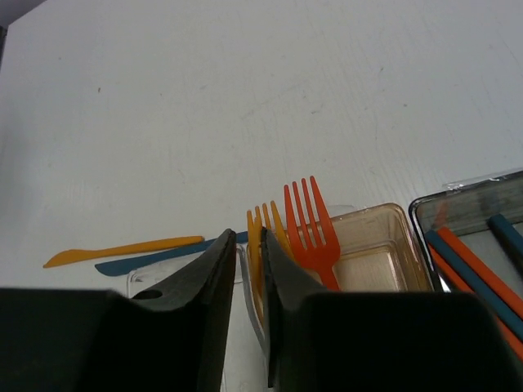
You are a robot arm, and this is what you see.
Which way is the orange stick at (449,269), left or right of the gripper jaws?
right
